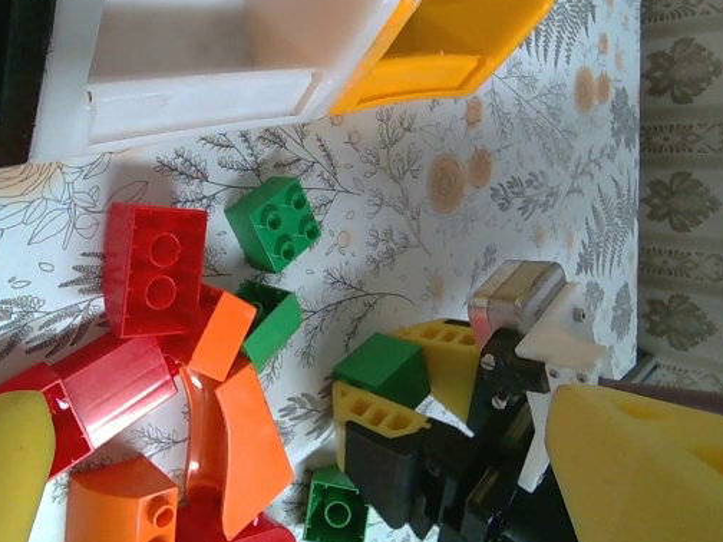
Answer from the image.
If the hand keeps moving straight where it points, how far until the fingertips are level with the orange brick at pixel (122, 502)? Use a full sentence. Along the tool axis, the orange brick at pixel (122, 502) sits beyond the tool tip by 6.4 centimeters.
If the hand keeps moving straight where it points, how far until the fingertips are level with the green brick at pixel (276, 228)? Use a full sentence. Along the tool axis, the green brick at pixel (276, 228) sits beyond the tool tip by 14.4 centimeters.
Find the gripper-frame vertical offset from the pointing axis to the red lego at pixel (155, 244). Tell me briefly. Go 3.0 centimeters down.
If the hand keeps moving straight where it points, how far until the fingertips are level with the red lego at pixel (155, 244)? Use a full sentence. Along the tool axis, the red lego at pixel (155, 244) sits beyond the tool tip by 11.1 centimeters.
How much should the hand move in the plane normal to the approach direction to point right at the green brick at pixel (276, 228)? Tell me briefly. Move 0.8 centimeters left and 4.1 centimeters down.
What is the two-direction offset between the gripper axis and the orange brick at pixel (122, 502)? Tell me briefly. Move 6.2 centimeters left and 11.1 centimeters down.
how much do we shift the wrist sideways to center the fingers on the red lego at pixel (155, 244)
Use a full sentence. The left/right displacement of the red lego at pixel (155, 244) relative to the tool tip is 5.1 centimeters left.
